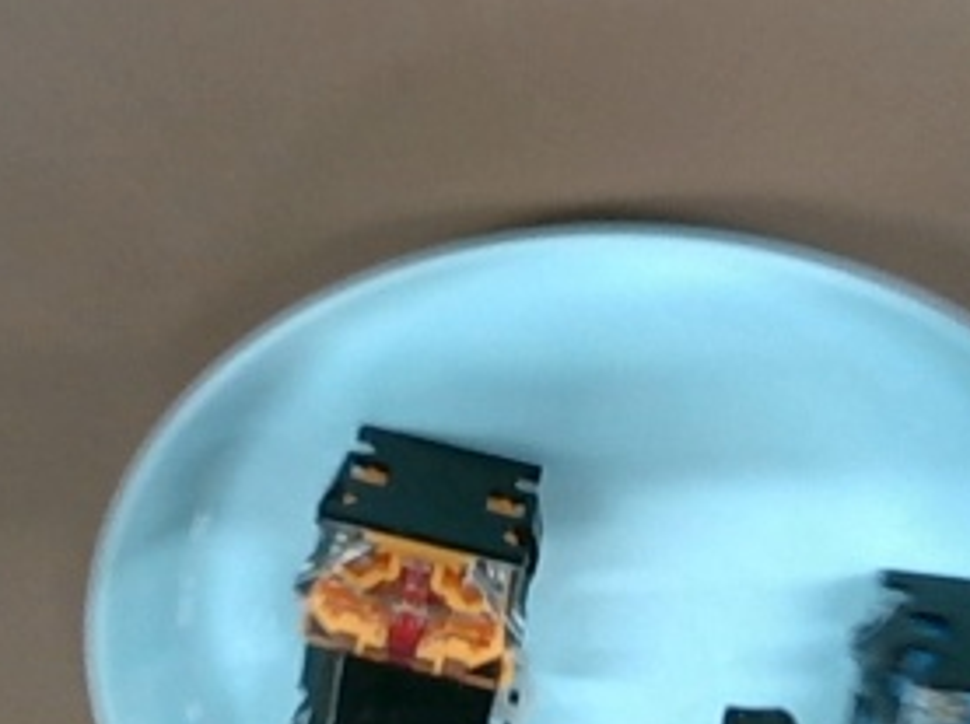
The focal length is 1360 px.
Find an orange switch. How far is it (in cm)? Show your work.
Pixel: (411, 676)
Edges: (303, 637), (518, 663)
Size in the image = sqrt((518 - 303)**2 + (663 - 637)**2) = 217 px
True size ~ 3.5 cm
Depth = focal length * true size / size in the image = 1360 * 3.5 / 217 = 21.9 cm
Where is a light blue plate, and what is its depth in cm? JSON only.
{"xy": [684, 389], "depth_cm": 22.2}
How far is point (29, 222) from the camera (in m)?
0.232
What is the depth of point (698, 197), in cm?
21.1
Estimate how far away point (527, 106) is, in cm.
21.0
